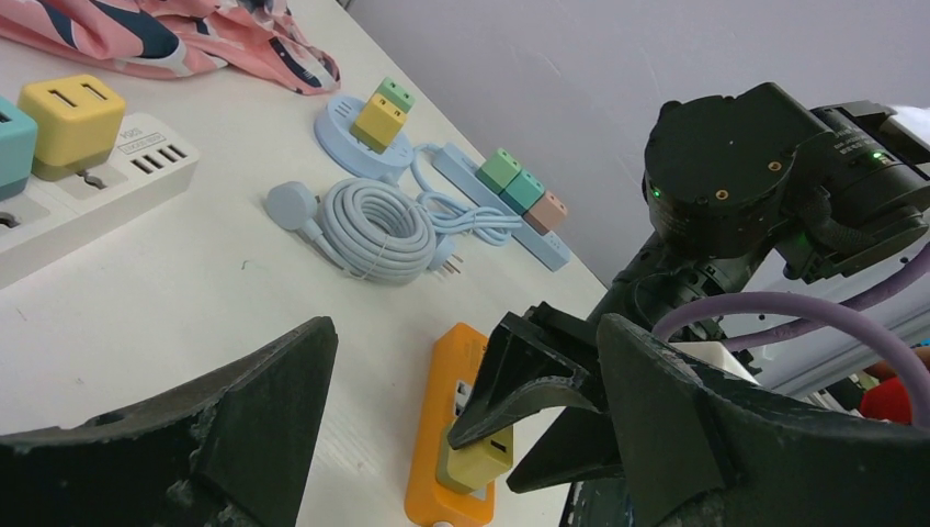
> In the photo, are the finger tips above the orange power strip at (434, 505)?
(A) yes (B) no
A
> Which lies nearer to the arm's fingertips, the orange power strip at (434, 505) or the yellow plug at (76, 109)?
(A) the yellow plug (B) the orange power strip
B
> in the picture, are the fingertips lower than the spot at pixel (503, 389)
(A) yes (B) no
B
